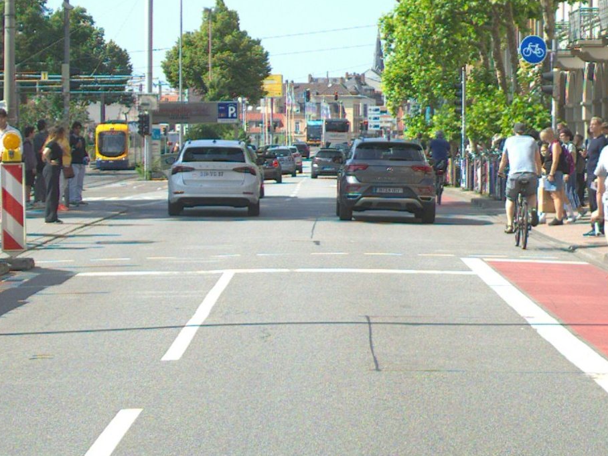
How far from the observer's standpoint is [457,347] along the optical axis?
54.3 feet

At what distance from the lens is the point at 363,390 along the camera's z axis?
1376cm

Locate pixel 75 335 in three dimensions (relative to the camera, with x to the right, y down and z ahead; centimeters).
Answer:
(-177, 83, 1787)

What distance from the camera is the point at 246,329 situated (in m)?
17.9

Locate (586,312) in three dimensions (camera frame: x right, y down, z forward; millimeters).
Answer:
(2481, 738, 20143)

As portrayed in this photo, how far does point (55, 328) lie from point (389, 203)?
23231mm

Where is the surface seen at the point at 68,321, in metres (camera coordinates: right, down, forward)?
(-1.99, 0.78, 19.49)

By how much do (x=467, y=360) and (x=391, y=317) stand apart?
10.4ft

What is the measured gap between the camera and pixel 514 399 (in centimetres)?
1338

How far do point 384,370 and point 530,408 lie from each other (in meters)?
2.10

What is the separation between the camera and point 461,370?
48.7 ft

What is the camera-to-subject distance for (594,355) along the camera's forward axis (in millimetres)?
16162

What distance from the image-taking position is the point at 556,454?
10.9 m

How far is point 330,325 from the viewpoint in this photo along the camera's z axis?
60.0 ft

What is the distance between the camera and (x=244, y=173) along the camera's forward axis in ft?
141
